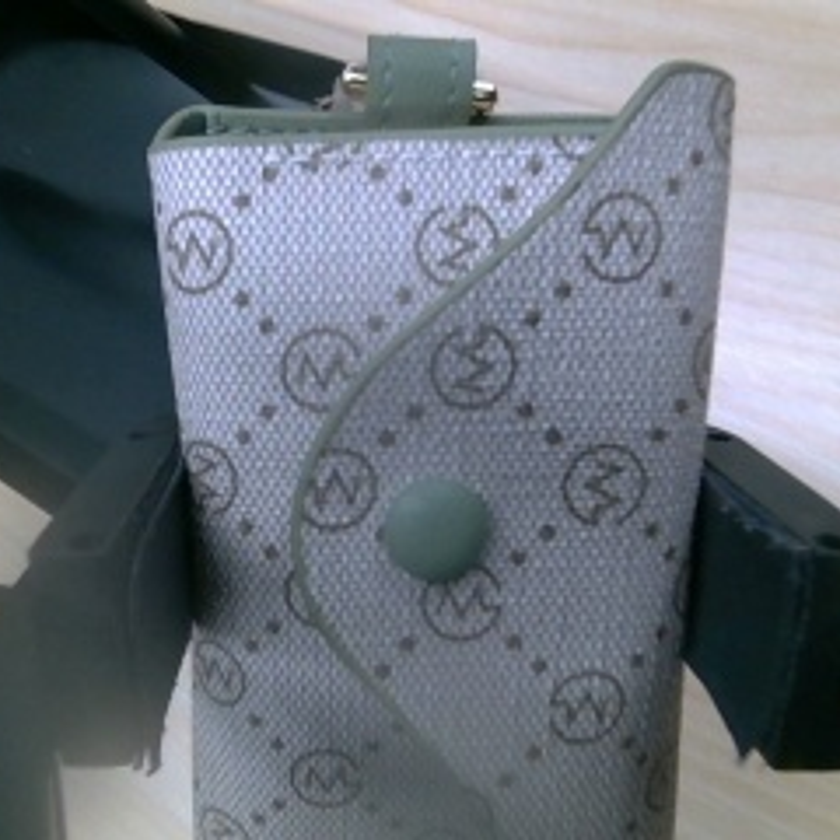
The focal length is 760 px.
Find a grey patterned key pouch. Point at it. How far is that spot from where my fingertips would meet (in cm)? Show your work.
Where the fingertips would meet: pixel (412, 463), depth ≈ 11.2 cm
Grey patterned key pouch: pixel (442, 271), depth ≈ 7.3 cm
Ahead = object depth - fingertip depth = 7.3 - 11.2 = -3.9 cm
Right of the fingertips ≈ 0.0 cm
Down from the fingertips ≈ -2.1 cm
Total distance = sqrt(ahead^2 + right^2 + down^2) = sqrt((-3.9)^2 + 0.0^2 + (-2.1)^2) = 4.4 cm
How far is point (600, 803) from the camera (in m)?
0.08
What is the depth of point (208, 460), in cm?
8.0
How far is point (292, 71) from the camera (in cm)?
21.9
